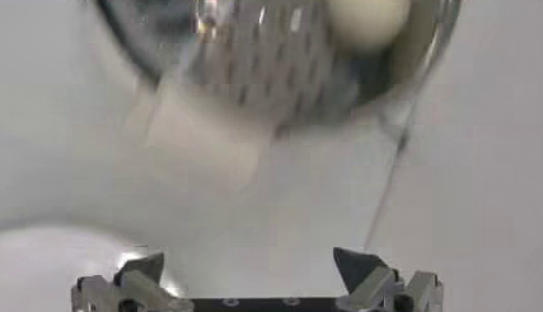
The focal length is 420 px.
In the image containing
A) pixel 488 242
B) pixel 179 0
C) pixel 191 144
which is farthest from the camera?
pixel 488 242

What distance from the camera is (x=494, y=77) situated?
26.99 inches

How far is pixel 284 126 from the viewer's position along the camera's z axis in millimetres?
315

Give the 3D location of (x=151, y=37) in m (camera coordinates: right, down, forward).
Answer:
(-0.086, -0.084, 0.294)

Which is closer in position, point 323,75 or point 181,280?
point 323,75

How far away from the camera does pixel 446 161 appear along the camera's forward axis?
0.65 m

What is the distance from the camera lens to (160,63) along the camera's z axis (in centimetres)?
28.8

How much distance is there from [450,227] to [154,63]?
21.09 inches

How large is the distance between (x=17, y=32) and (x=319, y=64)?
289mm

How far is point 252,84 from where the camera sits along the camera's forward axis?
0.34m

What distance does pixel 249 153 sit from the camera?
28.8 centimetres

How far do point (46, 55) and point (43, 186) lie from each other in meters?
0.13

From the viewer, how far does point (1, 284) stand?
37.0 cm

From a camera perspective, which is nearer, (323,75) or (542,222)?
(323,75)

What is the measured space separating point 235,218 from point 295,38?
0.23 meters

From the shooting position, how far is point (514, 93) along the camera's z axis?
2.313 ft

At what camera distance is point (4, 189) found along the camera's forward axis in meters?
0.38

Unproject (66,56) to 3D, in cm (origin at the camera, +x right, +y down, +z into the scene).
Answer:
(-20.6, -10.0, 40.3)

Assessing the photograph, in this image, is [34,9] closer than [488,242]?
Yes

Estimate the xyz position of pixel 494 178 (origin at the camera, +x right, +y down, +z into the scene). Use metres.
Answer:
(0.352, 0.037, 0.700)

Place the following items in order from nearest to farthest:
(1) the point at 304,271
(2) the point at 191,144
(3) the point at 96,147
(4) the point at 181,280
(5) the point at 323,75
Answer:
1. (2) the point at 191,144
2. (5) the point at 323,75
3. (3) the point at 96,147
4. (4) the point at 181,280
5. (1) the point at 304,271

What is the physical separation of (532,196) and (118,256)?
66.9 cm

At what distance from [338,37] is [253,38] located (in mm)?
86
